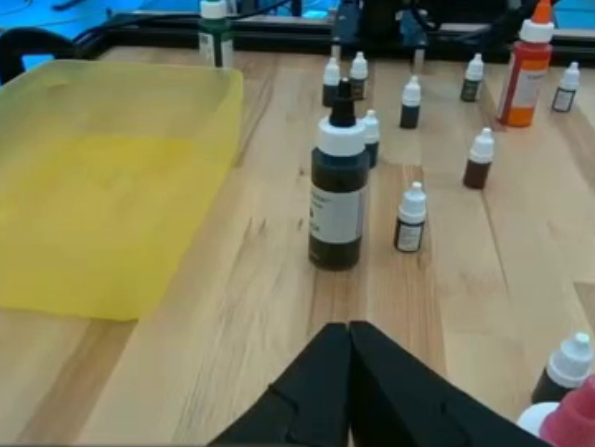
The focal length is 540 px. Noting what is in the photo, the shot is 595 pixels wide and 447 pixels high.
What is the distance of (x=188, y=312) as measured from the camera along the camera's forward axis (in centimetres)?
31.4

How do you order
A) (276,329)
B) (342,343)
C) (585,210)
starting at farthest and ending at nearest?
(585,210) → (276,329) → (342,343)

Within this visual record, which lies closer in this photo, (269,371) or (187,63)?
(269,371)

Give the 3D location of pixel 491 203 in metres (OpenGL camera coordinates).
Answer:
(0.152, 0.015, -0.418)

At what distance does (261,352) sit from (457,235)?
174mm

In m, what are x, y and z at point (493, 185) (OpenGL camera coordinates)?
(0.161, 0.031, -0.440)

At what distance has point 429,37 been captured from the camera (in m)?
0.710

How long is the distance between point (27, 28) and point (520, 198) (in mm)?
579

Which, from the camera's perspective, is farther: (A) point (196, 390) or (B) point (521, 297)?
(B) point (521, 297)

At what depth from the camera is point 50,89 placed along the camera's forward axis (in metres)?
0.487

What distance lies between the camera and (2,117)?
0.436 meters

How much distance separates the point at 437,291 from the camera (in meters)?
0.331

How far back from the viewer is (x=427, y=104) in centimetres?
58.5

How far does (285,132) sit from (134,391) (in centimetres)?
31.6

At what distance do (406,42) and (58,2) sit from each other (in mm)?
4203

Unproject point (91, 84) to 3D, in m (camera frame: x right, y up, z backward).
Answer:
(-0.186, 0.125, -0.492)

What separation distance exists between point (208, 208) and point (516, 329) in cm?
23.2

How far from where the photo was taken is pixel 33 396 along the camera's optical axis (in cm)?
26.4

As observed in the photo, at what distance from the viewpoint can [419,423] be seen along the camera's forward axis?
63 millimetres

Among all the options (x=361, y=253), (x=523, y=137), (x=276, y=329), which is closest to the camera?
(x=276, y=329)

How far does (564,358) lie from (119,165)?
0.372 meters

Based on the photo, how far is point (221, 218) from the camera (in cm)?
39.7

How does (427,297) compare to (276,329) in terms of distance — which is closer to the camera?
(276,329)
